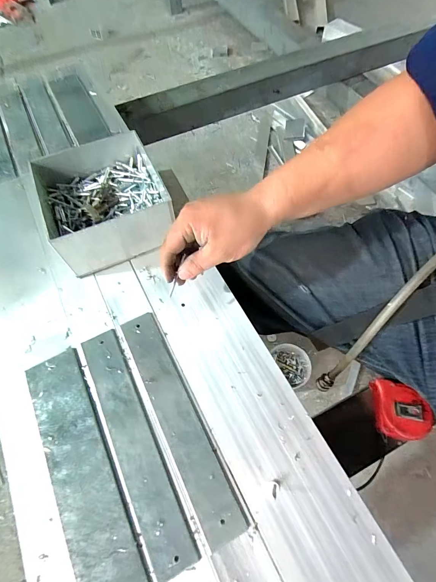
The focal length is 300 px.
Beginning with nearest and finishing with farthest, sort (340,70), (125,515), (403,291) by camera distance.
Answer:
1. (125,515)
2. (403,291)
3. (340,70)

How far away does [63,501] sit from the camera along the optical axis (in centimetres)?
30.1

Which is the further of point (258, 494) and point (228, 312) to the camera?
point (228, 312)

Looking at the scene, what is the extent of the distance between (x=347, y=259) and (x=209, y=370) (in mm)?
227

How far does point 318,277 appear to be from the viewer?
40.9 cm

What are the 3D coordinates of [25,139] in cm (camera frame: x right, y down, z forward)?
(-34.2, -27.1, 53.7)

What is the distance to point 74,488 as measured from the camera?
1.001ft

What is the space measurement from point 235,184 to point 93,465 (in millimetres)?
1132

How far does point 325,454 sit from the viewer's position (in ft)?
1.040

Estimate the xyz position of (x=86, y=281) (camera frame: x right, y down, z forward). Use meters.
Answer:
(-0.179, -0.013, 0.413)

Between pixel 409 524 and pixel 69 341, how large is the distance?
0.876m

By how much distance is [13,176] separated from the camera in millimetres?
503

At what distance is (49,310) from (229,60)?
208.7 cm

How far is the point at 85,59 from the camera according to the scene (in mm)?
1446

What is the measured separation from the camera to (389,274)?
15.09 inches

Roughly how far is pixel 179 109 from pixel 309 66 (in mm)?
420

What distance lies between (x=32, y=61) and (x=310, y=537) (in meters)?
2.268

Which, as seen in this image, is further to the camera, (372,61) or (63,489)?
(372,61)

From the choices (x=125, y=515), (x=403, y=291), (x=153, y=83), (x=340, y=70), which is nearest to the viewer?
(x=125, y=515)

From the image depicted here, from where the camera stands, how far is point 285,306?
0.434 meters

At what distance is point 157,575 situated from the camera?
0.912 feet

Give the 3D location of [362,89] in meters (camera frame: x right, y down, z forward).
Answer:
(0.467, -0.651, 0.978)
